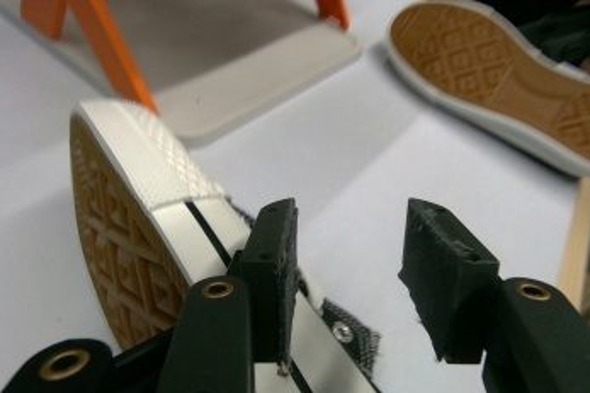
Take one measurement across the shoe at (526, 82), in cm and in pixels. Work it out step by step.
Physical size ~ 7.6 cm
Edges: (499, 135), (542, 54)
Size in the image = sqrt((542 - 499)**2 + (135 - 54)**2) = 92 px
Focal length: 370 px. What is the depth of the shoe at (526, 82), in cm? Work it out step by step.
Distance from the camera = focal length * physical size / size in the image = 370 * 7.6 / 92 = 30.6 cm
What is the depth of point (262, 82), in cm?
29.8
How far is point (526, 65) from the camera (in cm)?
31.4
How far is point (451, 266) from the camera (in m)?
0.076
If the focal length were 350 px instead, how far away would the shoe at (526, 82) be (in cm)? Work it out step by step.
Distance from the camera = focal length * physical size / size in the image = 350 * 7.6 / 92 = 28.9 cm
